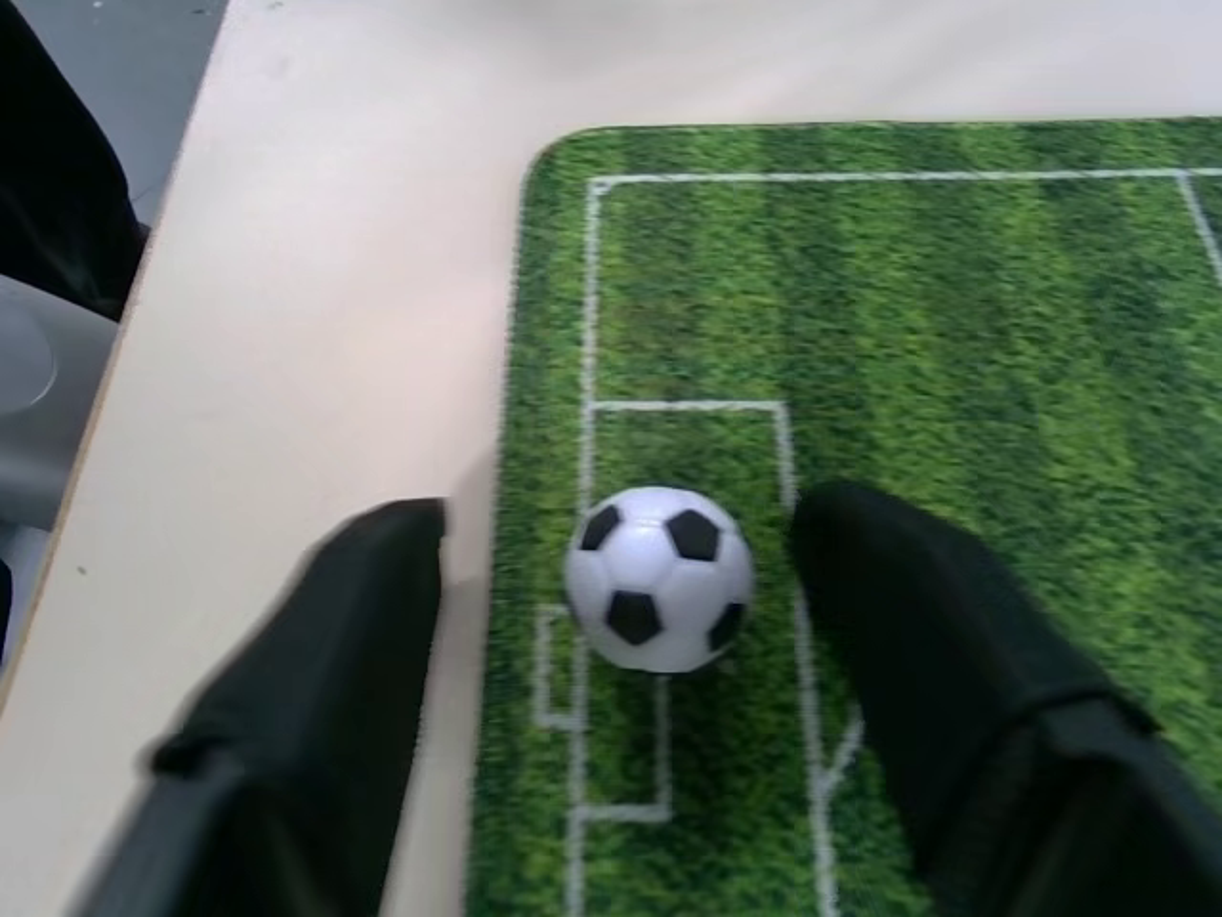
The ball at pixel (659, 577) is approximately 0.023 meters in width.
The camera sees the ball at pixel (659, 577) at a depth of 0.085 meters.
